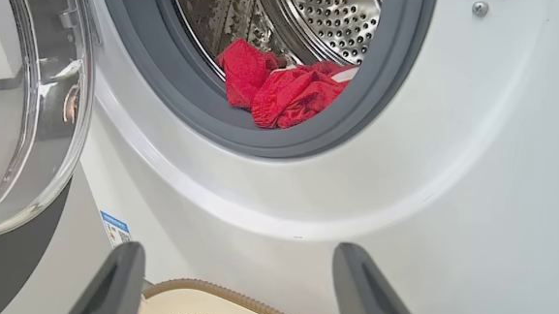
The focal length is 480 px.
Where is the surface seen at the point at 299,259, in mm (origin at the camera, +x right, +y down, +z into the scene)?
(19, 97, 444)

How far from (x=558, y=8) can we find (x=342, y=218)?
216 mm

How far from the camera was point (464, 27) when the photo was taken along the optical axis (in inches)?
11.72

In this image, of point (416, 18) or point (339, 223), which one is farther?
point (339, 223)

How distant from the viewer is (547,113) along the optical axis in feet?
0.89

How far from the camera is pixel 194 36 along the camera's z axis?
0.54m

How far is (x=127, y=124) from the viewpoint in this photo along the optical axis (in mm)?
531

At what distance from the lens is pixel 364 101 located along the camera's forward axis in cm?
35.2

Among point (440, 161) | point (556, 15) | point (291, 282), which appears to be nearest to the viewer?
point (556, 15)

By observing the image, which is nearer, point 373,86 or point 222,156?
point 373,86

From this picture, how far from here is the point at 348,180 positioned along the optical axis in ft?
1.29

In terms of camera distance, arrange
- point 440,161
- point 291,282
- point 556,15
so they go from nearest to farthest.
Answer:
point 556,15, point 440,161, point 291,282

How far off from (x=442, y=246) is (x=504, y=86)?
118 mm

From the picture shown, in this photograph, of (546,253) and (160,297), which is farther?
(160,297)

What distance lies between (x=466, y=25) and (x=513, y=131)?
6.6cm

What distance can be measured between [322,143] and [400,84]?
0.08 m

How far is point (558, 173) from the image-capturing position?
0.924ft

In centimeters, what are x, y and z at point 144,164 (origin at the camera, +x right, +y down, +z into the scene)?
(-15.3, 0.8, 52.9)

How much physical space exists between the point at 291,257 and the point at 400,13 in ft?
0.78

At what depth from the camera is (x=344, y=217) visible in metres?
0.41

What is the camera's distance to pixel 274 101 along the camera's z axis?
0.46 m

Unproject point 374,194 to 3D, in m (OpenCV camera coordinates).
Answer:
(0.073, 0.030, 0.382)

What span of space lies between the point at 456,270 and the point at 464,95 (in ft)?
0.41
